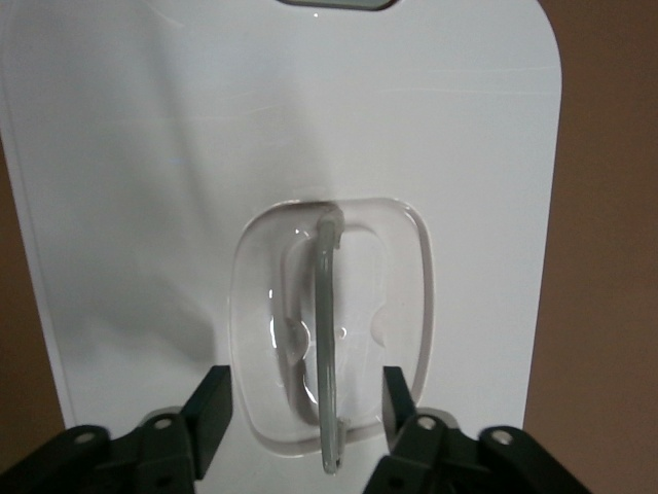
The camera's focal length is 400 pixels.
Please tell me the depth of the point at (280, 379) as seen from the camera. A rough figure will do.
8 in
i need the depth for the point at (492, 219)
A rough figure will do.
10 in
The point at (291, 231) or the point at (629, 275): which one is farther away from the camera?
The point at (629, 275)
Determine whether the point at (370, 24) is positioned at a distance of less than 4 in from the camera. Answer yes or no.
No
What is the distance between the camera and the point at (316, 150)? A rough figure will do.
8 in
I want to know how far the point at (11, 175) is from the camera. A rough figure will do.
7 in
The point at (370, 24) from the point at (316, 150), distance? A rough figure will do.
3 in
How much is the distance from the point at (492, 219) to the point at (280, 379)? A rough figure will do.
6 in
